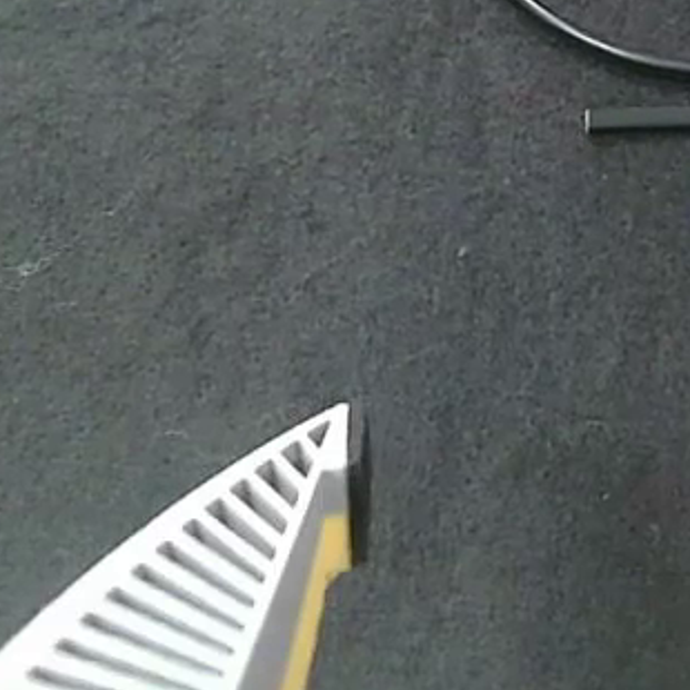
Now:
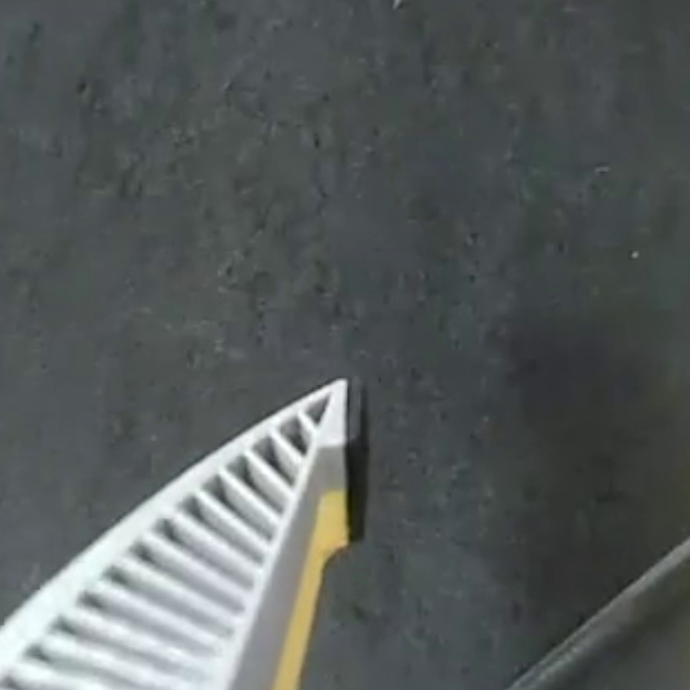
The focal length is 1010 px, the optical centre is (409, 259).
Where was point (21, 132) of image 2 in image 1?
[121, 264]
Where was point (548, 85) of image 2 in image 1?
[564, 345]
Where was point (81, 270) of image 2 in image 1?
[136, 388]
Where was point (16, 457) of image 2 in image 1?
[24, 534]
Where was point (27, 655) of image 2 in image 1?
on the gripper
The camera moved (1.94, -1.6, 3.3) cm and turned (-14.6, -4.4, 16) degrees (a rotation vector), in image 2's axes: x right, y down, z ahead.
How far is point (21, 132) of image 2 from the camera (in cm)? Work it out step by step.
In image 1: (121, 264)
Lens distortion: small
With the camera's turn undone = (121, 264) rotated by (14.6, 4.4, -16) degrees = (174, 77)
Parallax in x = 174 - 21 = 153 px
Pixels from centre = 174 - 409 = -235 px
Depth = (focal length * move right - pixels from centre * move ahead) / parallax = (1010 * 1.94 - (-235) * 3.3) / 153 = (1959.4 - (-775.5)) / 153 = 2734.9 / 153 = 17.9 cm
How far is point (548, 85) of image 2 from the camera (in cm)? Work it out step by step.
In image 1: (564, 345)
Lens distortion: small
With the camera's turn undone = (564, 345) rotated by (14.6, 4.4, -16) degrees = (629, 29)
Parallax in x = 629 - 548 = 81 px
Pixels from centre = 629 - 409 = 220 px
Depth = (focal length * move right - pixels from centre * move ahead) / parallax = (1010 * 1.94 - 220 * 3.3) / 81 = (1959.4 - 726) / 81 = 1233.4 / 81 = 15.2 cm
